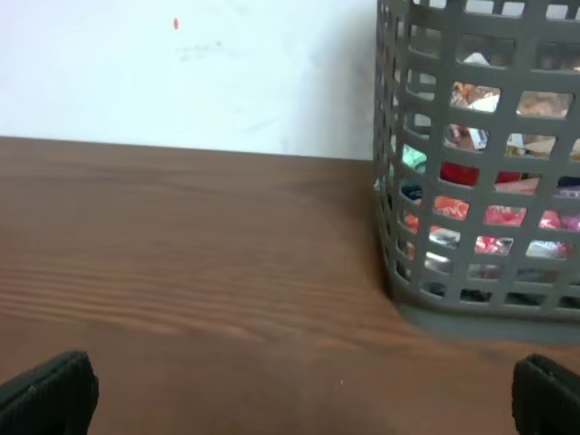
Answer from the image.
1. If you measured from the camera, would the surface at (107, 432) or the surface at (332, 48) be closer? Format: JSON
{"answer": "surface at (107, 432)"}
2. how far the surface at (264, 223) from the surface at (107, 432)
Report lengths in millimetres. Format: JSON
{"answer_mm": 255}
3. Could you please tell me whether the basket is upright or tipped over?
It is upright.
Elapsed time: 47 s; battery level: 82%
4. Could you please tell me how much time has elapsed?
47 s
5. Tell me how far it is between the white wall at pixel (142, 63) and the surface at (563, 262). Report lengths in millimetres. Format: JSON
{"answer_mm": 533}
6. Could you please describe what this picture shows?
A grey plastic basket with square holes, holding colourful wrapped items, stands on a brown wooden surface in front of a white wall, with two dark gripper tips at the lower corners.
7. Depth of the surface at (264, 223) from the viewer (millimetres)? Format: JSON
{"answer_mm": 466}
